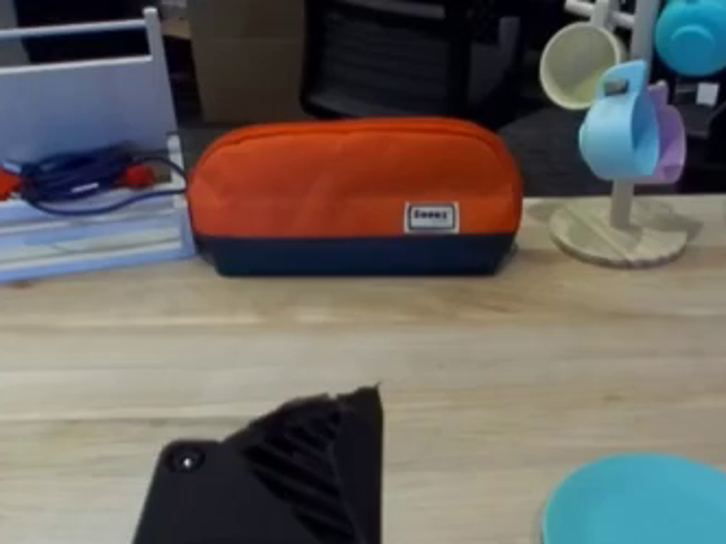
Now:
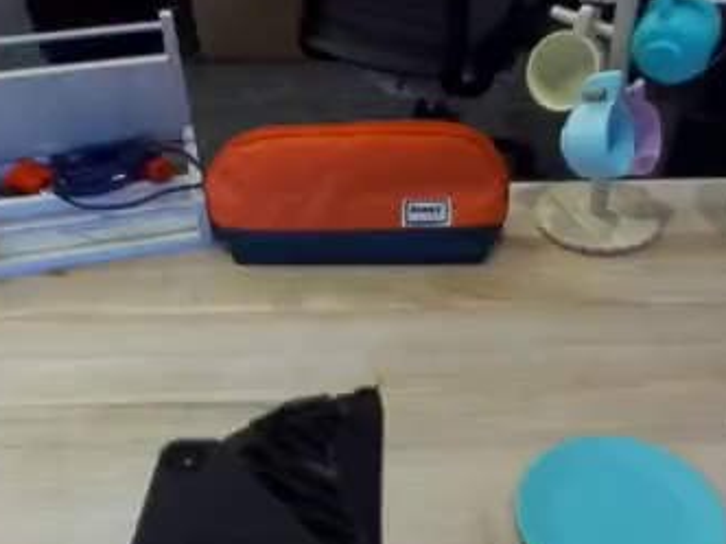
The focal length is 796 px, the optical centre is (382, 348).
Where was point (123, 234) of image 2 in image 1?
[96, 245]
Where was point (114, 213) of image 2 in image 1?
[86, 219]
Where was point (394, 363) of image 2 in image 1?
[396, 377]
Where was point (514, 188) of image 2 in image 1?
[526, 202]
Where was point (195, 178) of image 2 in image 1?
[178, 184]
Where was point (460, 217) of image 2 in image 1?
[468, 223]
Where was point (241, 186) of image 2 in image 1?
[226, 189]
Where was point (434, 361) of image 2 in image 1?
[441, 375]
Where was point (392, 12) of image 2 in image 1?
[393, 69]
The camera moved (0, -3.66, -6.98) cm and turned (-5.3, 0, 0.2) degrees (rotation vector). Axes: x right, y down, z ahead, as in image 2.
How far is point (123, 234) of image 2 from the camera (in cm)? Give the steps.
Match in image 1: (96, 245)
Lens distortion: small
Without the rotation = (96, 245) rotated by (5.3, 0, -0.2) degrees = (91, 170)
Parallax in y = 170 − 234 = -64 px
Pixels from centre = 170 − 348 = -178 px
Depth = (focal length × move down − pixels from centre × move ahead) / parallax = (796 × (-3.66) − (-178) × (-6.98)) / (-64) = (-2913.36 − 1242.44) / (-64) = -4155.8 / (-64) = 64.9 cm
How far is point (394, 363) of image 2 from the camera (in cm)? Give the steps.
Match in image 1: (396, 377)
Lens distortion: small
Without the rotation = (396, 377) rotated by (5.3, 0, -0.2) degrees = (396, 303)
Parallax in y = 303 − 363 = -60 px
Pixels from centre = 303 − 348 = -45 px
Depth = (focal length × move down − pixels from centre × move ahead) / parallax = (796 × (-3.66) − (-45) × (-6.98)) / (-60) = (-2913.36 − 314.1) / (-60) = -3227.46 / (-60) = 53.8 cm
